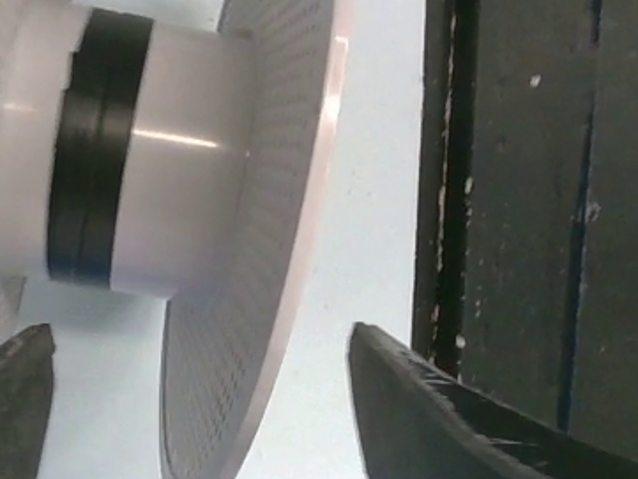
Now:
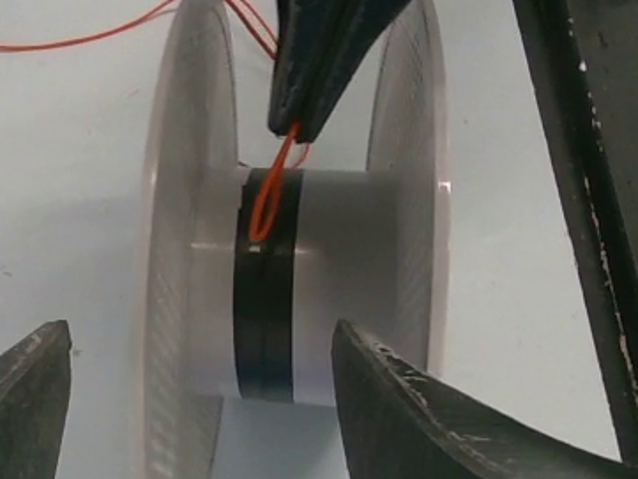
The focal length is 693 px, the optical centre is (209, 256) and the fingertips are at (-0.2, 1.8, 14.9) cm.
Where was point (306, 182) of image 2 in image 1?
[154, 44]
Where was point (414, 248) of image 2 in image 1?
[280, 155]
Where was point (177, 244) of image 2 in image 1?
out of view
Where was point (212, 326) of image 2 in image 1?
[22, 204]
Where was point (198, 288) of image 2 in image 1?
[8, 158]
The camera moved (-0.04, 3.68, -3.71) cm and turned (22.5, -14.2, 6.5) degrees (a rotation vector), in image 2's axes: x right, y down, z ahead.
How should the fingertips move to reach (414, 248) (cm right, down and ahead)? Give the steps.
Same point in image 1: (280, 155)
Lens distortion: small
Corrected for the turn = (280, 155) rotated by (-22.5, 14.2, -6.5) degrees = (470, 416)
Disparity in y = 416 − 248 = 168 px
Pixels from centre = 416 − 256 = 160 px
Depth = (focal length × move down − pixels from centre × move ahead) ÷ disparity = (693 × 3.68 − 160 × (-3.71)) ÷ 168 = (2550.24 − (-593.6)) ÷ 168 = 3143.84 ÷ 168 = 18.7 cm
Right of the camera = (x − centre x) × depth ÷ focal length = (414 − 209) × 18.7 ÷ 693 = 5.5 cm
Down from the camera = (y − centre y) × depth ÷ focal length = (248 − 256) × 18.7 ÷ 693 = -0.2 cm
From the fingertips = (right, down, depth) − fingertips = (5.5, -0.2, 18.7) − (-0.2, 1.8, 14.9) = (5.7, -2.0, 3.8) cm
Would the fingertips close on that exact spot? no
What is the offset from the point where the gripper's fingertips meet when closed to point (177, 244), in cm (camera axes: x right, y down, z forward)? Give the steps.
Same point in image 1: out of view, so can't triangulate
Depth ≈ 19.2 cm
Right of the camera = (x − centre x) × depth ÷ focal length = (177 − 209) × 19.2 ÷ 693 = -0.9 cm
Down from the camera = (y − centre y) × depth ÷ focal length = (244 − 256) × 19.2 ÷ 693 = -0.3 cm
From the fingertips = (right, down, depth) − fingertips = (-0.9, -0.3, 19.2) − (-0.2, 1.8, 14.9) = (-0.7, -2.1, 4.3) cm
Would the fingertips close on that exact spot? no
